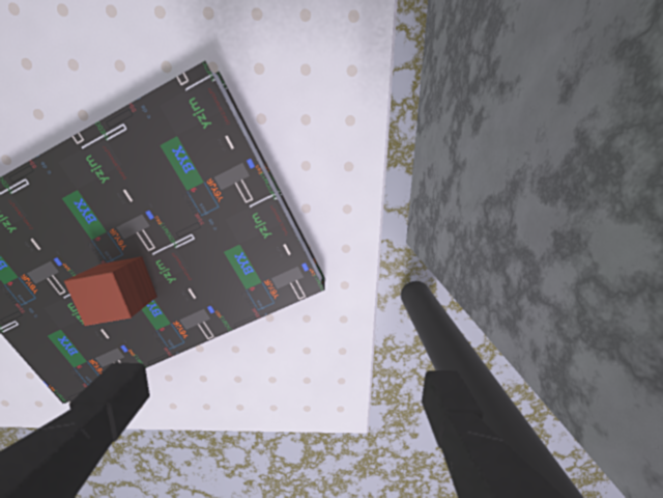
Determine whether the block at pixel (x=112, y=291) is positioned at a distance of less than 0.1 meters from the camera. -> No
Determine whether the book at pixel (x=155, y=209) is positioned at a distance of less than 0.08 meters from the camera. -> No
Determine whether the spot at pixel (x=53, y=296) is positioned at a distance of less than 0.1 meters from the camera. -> No
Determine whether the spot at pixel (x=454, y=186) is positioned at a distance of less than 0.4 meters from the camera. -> No
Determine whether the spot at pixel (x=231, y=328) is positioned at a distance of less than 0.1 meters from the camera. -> No
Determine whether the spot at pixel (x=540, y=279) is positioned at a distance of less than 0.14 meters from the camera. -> No
